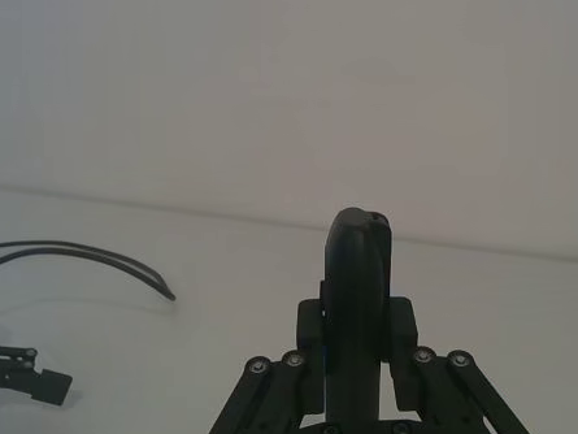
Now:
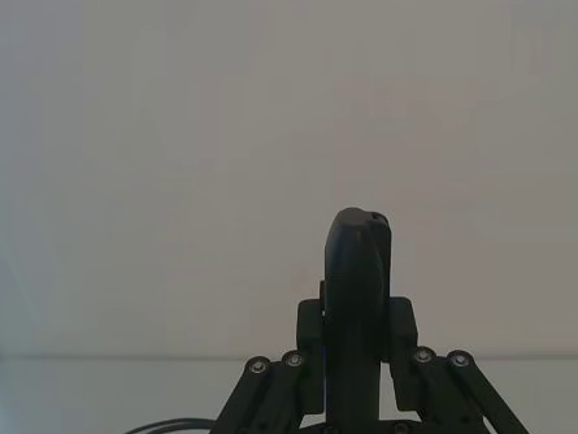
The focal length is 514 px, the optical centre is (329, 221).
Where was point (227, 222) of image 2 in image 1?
[164, 49]
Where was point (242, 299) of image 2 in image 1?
[159, 139]
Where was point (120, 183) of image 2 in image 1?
out of view
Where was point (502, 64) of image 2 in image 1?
out of view
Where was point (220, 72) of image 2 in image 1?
out of view
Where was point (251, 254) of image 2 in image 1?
[181, 90]
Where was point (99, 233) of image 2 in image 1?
[8, 31]
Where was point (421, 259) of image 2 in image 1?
[354, 128]
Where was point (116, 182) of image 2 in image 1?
out of view
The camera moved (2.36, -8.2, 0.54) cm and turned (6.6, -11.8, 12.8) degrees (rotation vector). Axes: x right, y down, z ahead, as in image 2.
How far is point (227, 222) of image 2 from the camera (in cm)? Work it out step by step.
In image 1: (164, 49)
Lens distortion: small
Corrected for the turn = (164, 49) rotated by (-6.6, 11.8, -12.8) degrees = (252, 145)
Parallax in y = 145 - 222 = -77 px
Pixels from centre = 145 - 221 = -76 px
Depth = (focal length * move down - pixels from centre * move ahead) / parallax = (514 * (-8.2) - (-76) * 0.54) / (-77) = (-4214.8 - (-41.04)) / (-77) = -4173.76 / (-77) = 54.2 cm
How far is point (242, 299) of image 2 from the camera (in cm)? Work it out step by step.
In image 1: (159, 139)
Lens distortion: small
Corrected for the turn = (159, 139) rotated by (-6.6, 11.8, -12.8) degrees = (264, 227)
Parallax in y = 227 - 299 = -72 px
Pixels from centre = 227 - 221 = 6 px
Depth = (focal length * move down - pixels from centre * move ahead) / parallax = (514 * (-8.2) - 6 * 0.54) / (-72) = (-4214.8 - 3.24) / (-72) = -4218.04 / (-72) = 58.6 cm
